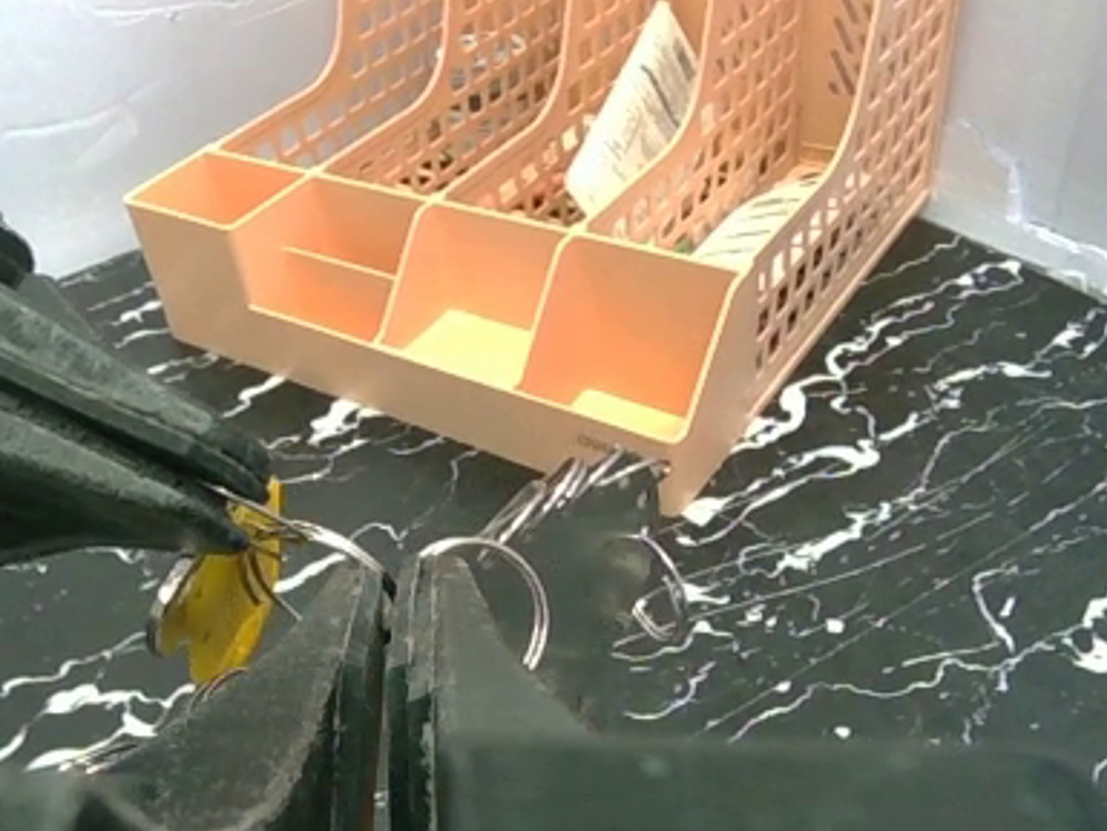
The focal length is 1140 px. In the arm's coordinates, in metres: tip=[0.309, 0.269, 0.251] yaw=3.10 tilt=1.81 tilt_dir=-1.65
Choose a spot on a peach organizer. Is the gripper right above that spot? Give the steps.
Peach organizer: pixel (386, 248)
Spot straight below the gripper: below the picture
Error right in the picture ≈ -0.036 m
Error up in the picture ≈ 0.406 m
Picture right, in the arm's axes = (cos(yaw), sin(yaw)) = (cos(3.10), sin(3.10)) = (-0.999, 0.042)
Picture up, in the arm's axes = (-sin(yaw), cos(yaw)) = (-0.042, -0.999)
Move = error right × picture right + error up × picture up = -0.036 × (-0.999, 0.042) + 0.406 × (-0.042, -0.999) = (0.019, -0.407) m
New position = tip + move = (0.309, 0.269) + (0.019, -0.407) = (0.328, -0.138) m
Distance to move = √(0.019² + (-0.407)²) = 0.407 m
Lined up (within 0.02 m)? 0.407 ≥ 0.02, so no
